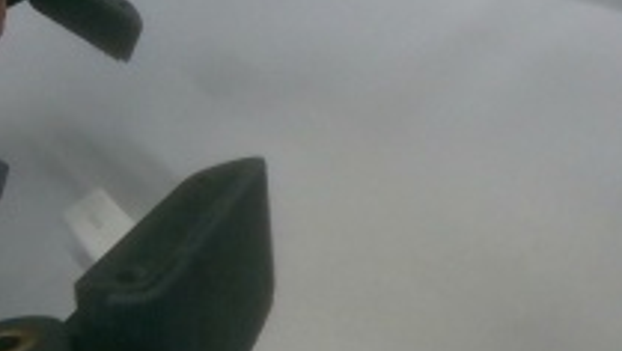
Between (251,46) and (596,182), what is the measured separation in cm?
20.5

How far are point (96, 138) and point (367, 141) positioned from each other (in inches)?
5.73

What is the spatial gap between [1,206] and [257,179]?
27.0cm

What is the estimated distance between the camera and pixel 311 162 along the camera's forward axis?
276mm

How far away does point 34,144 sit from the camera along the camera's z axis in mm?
358

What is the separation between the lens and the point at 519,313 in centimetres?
19.3

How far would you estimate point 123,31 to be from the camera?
0.883ft

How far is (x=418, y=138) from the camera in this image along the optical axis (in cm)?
26.3

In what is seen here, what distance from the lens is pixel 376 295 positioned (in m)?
0.218

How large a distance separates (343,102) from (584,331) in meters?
0.154

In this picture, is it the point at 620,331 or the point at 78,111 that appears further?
the point at 78,111

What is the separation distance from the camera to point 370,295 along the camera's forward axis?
0.219 meters

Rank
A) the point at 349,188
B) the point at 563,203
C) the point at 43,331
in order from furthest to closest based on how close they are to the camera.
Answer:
the point at 349,188, the point at 563,203, the point at 43,331

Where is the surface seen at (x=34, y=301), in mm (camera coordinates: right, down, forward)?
(-104, 48, 276)

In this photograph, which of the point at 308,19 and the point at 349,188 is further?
the point at 308,19

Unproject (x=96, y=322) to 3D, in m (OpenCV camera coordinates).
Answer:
(-0.020, 0.014, 0.069)

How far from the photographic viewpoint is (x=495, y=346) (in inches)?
7.46

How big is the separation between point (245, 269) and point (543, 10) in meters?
0.252

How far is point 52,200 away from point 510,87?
21.1 centimetres

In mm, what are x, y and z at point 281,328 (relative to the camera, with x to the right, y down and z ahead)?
(-9, 51, 223)

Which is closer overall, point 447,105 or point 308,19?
point 447,105

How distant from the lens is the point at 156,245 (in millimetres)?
78

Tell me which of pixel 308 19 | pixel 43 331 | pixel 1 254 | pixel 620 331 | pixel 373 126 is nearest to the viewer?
pixel 43 331
